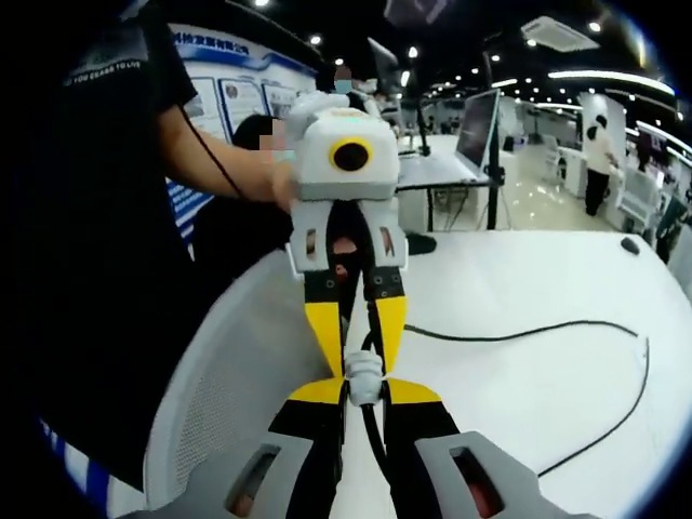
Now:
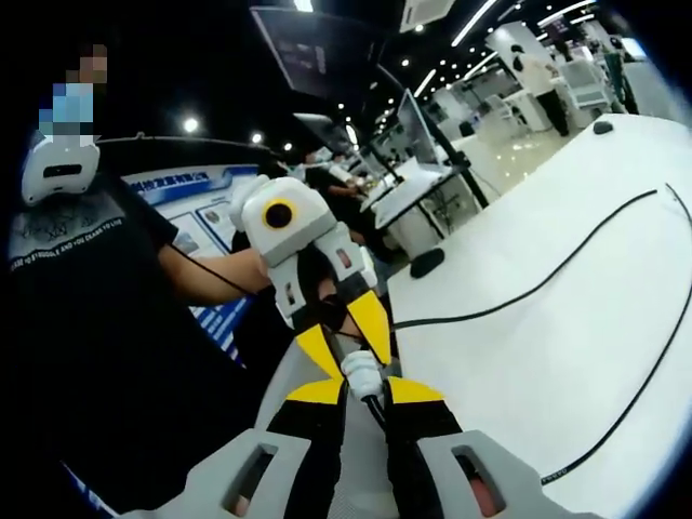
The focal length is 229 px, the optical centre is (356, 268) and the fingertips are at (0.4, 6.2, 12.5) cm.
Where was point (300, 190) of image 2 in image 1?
[389, 145]
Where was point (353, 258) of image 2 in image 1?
[395, 247]
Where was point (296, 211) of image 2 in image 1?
[370, 163]
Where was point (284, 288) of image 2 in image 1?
[306, 232]
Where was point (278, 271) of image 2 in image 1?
[304, 208]
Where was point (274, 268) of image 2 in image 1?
[301, 202]
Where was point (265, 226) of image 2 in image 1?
[328, 158]
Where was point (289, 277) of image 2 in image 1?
[316, 223]
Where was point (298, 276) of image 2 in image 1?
[327, 228]
